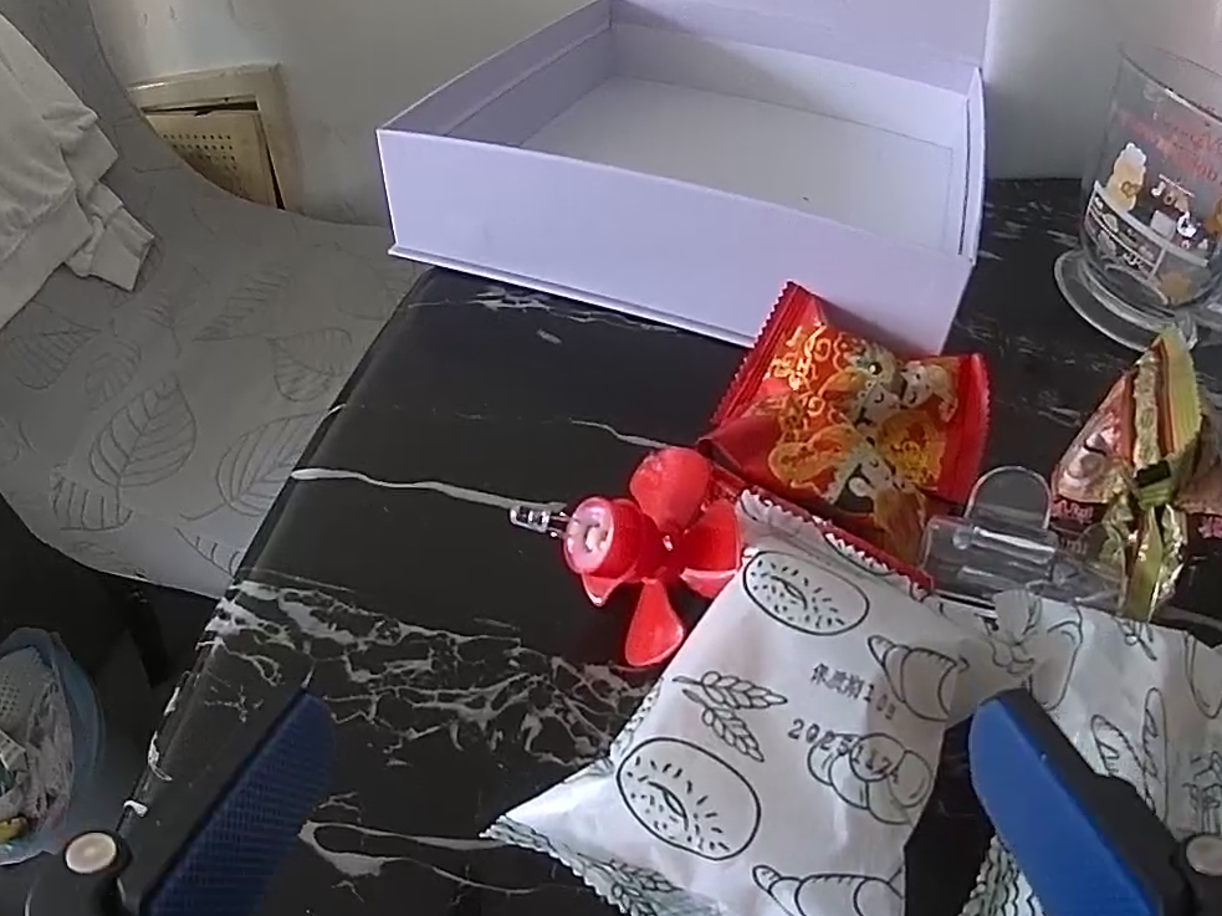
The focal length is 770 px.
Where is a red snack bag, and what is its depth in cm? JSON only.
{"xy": [834, 421], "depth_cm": 20.4}
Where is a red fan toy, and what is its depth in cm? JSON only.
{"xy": [668, 533], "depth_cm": 18.6}
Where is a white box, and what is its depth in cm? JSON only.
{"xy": [765, 107], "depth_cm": 41.0}
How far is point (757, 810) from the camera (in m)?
0.129
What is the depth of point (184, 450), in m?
0.587
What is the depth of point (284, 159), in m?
0.826
